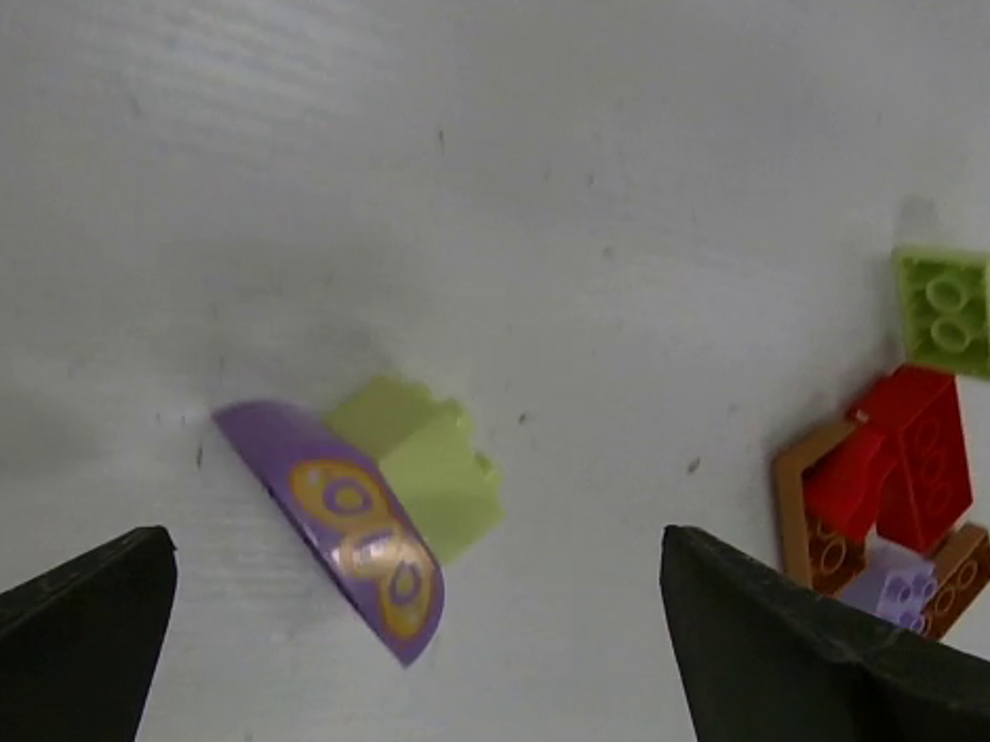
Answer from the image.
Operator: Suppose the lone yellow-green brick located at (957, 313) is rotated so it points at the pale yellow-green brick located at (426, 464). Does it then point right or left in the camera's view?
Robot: left
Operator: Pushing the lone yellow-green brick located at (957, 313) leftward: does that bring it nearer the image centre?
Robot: yes
